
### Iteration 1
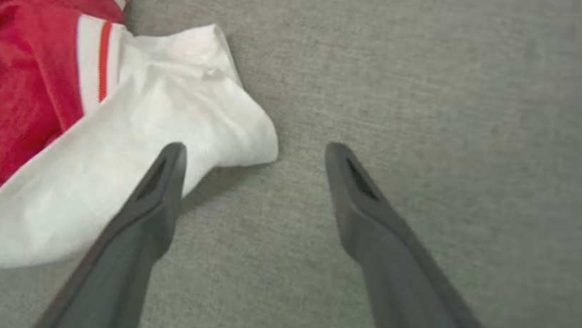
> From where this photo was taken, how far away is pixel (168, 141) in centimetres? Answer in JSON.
{"result_cm": 12.4}
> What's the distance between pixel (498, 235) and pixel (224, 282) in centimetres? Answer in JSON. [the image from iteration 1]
{"result_cm": 11.0}

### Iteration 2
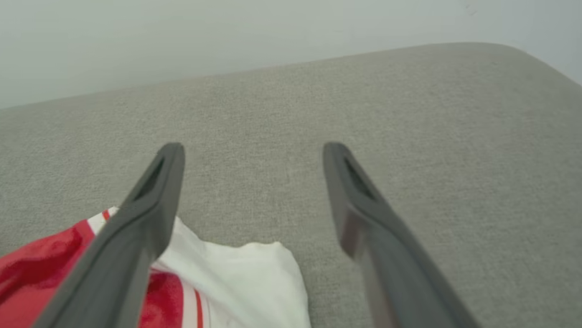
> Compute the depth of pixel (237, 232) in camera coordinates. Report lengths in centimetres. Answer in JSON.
{"result_cm": 25.2}
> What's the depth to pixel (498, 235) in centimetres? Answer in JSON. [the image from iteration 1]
{"result_cm": 14.3}
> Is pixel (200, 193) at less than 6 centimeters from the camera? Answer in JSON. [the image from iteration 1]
{"result": false}
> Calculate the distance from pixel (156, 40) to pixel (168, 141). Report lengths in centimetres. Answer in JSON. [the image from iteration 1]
{"result_cm": 5.2}
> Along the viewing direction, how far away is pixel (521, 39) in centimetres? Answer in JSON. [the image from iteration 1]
{"result_cm": 15.1}
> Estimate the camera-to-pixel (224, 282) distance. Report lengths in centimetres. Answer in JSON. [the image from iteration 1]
{"result_cm": 15.1}
